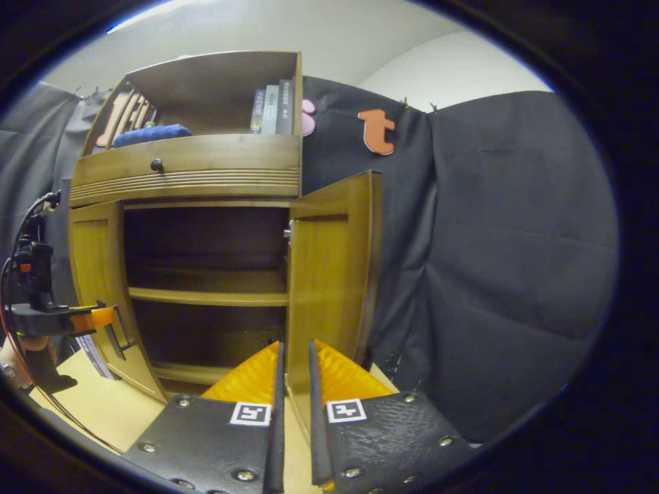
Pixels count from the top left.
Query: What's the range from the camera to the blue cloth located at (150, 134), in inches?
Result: Looking through the camera, the blue cloth located at (150, 134) is about 12.1in away.
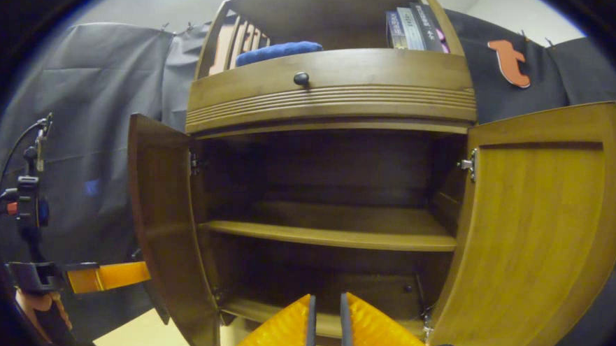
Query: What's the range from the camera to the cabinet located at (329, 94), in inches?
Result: Looking through the camera, the cabinet located at (329, 94) is about 13.3in away.
